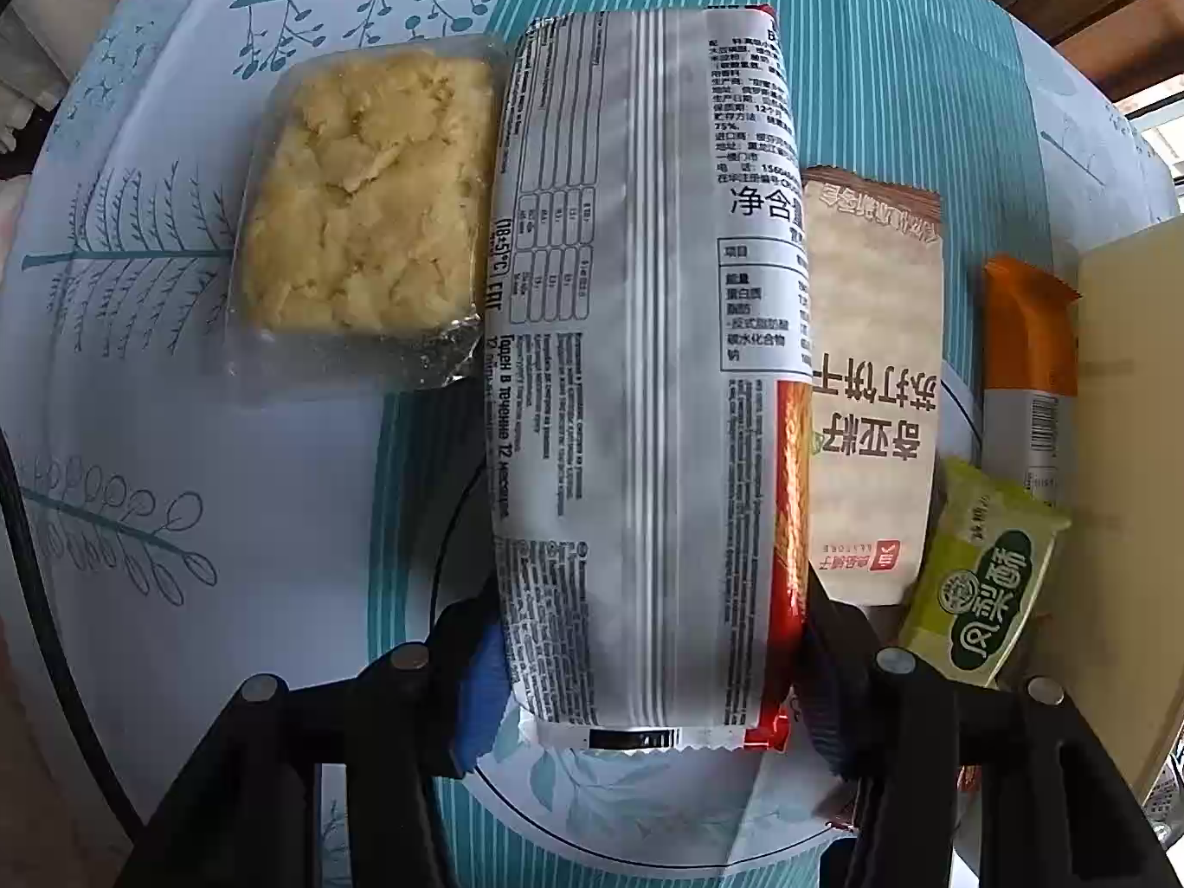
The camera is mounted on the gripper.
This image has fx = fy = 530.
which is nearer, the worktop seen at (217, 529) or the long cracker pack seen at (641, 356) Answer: the long cracker pack
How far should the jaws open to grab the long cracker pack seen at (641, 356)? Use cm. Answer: 5.6 centimeters
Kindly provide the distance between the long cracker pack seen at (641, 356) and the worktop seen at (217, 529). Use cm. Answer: 13.0 centimeters
